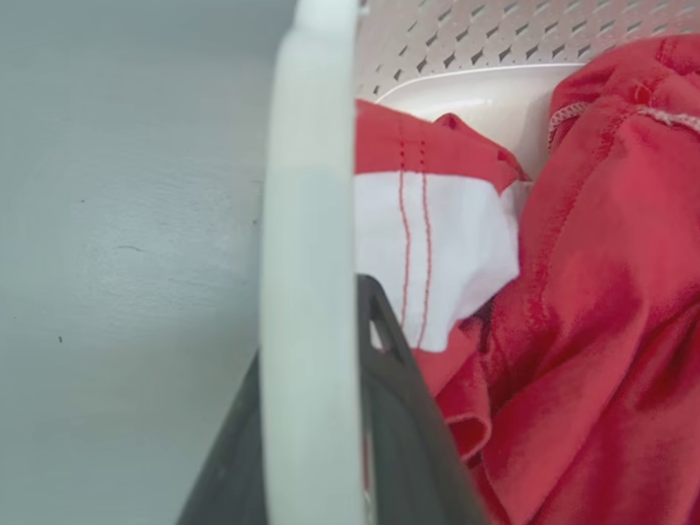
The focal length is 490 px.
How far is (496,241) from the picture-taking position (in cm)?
12.7

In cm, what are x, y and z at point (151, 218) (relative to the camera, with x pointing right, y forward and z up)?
(-8.3, 20.5, 1.9)

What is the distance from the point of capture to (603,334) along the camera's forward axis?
12.9 cm

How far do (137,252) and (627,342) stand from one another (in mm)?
179

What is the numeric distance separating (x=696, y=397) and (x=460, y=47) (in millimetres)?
136

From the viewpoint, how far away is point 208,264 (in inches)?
8.15

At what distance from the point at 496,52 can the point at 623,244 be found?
96 millimetres

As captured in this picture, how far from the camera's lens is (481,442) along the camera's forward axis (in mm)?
121

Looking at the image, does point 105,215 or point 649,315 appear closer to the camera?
point 649,315

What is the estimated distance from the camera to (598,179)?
13.8 centimetres

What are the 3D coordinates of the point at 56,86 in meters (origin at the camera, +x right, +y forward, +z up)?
(-0.119, 0.195, 0.072)

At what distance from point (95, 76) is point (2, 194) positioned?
0.201 ft

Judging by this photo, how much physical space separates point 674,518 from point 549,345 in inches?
1.88

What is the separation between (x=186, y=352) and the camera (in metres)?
0.20

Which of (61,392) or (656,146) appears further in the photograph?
(61,392)

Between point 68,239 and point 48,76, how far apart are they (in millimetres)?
66

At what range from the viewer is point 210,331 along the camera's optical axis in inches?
8.13

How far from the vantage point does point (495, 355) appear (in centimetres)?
13.8

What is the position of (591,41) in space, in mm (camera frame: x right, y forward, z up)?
(90, 187, 82)

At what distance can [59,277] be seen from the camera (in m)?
0.20
